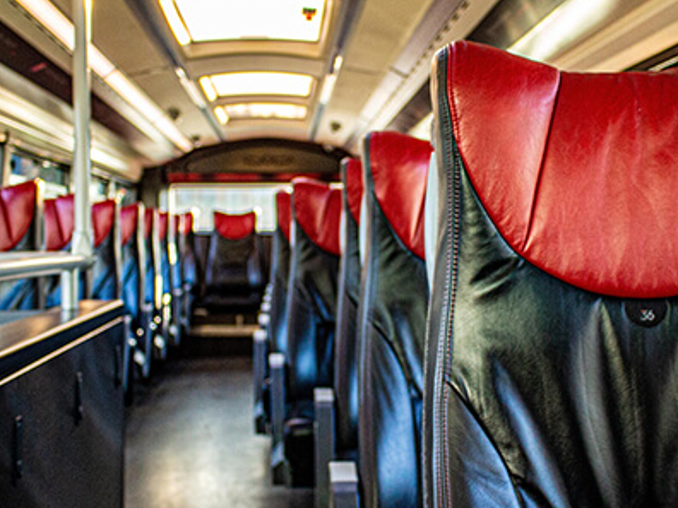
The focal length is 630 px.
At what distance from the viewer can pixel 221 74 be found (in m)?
6.55

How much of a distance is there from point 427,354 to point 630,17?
3.07 metres

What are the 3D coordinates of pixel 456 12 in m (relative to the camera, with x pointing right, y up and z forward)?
(0.77, 1.59, 4.10)

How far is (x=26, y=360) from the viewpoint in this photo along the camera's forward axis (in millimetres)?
1239

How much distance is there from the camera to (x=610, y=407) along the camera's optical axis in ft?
3.00

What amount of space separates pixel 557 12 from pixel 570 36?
0.18 metres

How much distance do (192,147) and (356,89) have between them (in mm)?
5061

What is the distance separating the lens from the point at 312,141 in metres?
11.5

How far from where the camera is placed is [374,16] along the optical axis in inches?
180

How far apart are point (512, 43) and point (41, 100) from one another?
3930 mm

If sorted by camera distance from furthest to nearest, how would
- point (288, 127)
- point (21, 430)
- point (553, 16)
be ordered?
point (288, 127)
point (553, 16)
point (21, 430)

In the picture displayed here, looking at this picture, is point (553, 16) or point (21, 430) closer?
point (21, 430)

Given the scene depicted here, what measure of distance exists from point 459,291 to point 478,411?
6.8 inches

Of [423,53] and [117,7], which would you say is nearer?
[117,7]

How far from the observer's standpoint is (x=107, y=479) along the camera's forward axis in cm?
174

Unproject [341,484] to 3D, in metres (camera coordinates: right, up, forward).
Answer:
(0.01, -0.51, 1.40)

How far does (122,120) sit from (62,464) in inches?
265

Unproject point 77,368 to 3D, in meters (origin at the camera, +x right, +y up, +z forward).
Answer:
(-0.61, -0.27, 1.54)

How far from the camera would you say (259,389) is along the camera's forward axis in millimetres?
3499

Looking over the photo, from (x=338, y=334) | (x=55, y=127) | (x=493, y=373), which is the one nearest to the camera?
(x=493, y=373)

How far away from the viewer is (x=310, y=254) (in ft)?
10.6

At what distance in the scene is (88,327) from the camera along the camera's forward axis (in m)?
1.65

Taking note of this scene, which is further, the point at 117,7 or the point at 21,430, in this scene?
the point at 117,7
